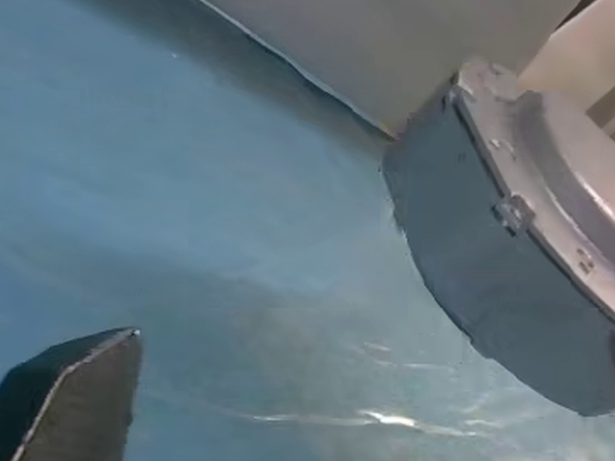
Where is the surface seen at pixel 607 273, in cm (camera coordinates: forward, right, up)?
(13.9, 6.2, -0.9)

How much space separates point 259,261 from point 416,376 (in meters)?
0.100

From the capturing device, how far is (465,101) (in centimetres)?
14.9

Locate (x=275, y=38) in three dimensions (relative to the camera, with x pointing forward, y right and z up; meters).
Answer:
(0.623, -0.029, 0.174)

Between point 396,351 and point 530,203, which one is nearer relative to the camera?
point 530,203

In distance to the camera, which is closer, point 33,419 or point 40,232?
point 33,419

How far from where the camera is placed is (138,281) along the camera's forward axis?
21.5 cm

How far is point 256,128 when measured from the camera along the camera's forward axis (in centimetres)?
43.9

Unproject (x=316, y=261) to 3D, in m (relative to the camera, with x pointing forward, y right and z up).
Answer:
(0.340, 0.004, -0.016)

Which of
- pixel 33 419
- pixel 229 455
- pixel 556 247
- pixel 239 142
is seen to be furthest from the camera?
pixel 239 142

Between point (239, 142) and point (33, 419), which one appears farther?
point (239, 142)

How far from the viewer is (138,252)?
0.230 meters

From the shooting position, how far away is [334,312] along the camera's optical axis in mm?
309

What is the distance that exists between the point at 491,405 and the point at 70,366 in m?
0.332

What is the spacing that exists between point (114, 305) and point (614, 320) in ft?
0.442

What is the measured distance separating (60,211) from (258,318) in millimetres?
80

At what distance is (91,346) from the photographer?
0.089m

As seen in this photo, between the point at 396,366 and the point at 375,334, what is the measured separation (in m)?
0.020

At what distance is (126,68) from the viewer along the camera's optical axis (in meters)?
0.360

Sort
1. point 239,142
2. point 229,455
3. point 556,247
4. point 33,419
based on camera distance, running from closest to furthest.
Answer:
1. point 33,419
2. point 556,247
3. point 229,455
4. point 239,142

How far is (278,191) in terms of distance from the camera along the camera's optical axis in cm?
38.1

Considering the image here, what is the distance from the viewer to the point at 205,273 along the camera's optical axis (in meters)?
0.250
